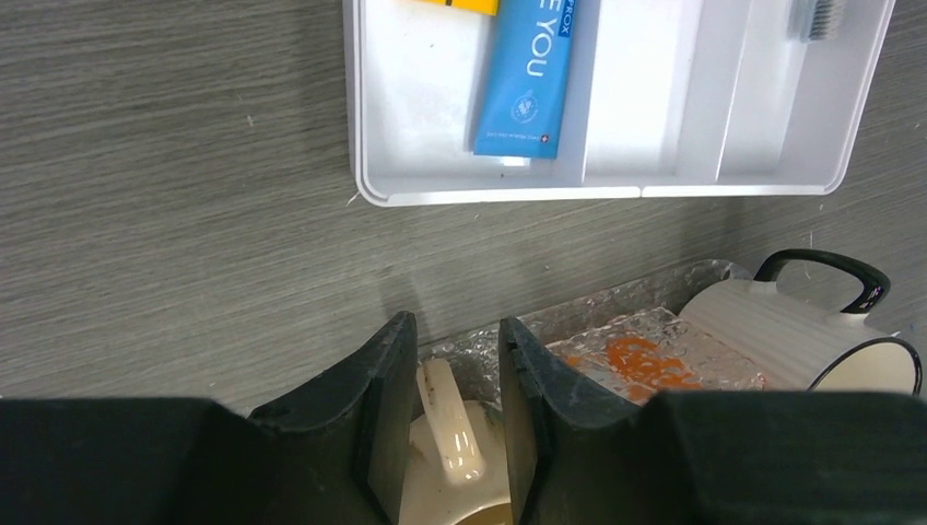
tcp to the white mug at pixel [816, 350] along the approach axis, how far
In inches, please. Number only. Answer: 1.3
Which way, and how far, should the hand shift sideways to be centered on the white mug at pixel [816, 350] in inches? Number only. Count right as positive. Answer: 6.9
